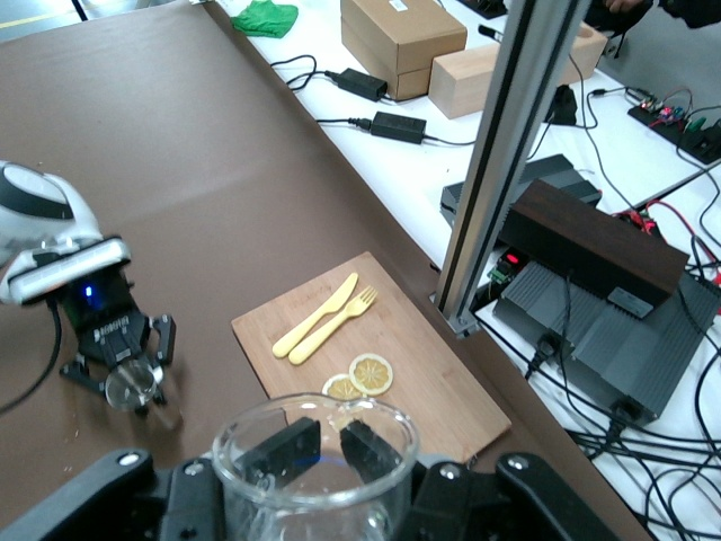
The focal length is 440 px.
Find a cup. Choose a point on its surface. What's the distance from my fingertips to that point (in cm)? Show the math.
Where the fingertips would meet: at (334, 431), depth ≈ 16.4 cm
Cup: at (311, 467), depth ≈ 13.6 cm
Ahead = object depth - fingertip depth = 13.6 - 16.4 = -2.8 cm
Right of the fingertips ≈ -0.6 cm
Down from the fingertips ≈ 0.1 cm
Distance = √(ahead² + right² + down²) = √((-2.8)² + (-0.6)² + 0.1²) = 2.9 cm
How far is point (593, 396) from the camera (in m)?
0.575
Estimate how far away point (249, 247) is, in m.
0.726
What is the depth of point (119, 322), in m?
0.502
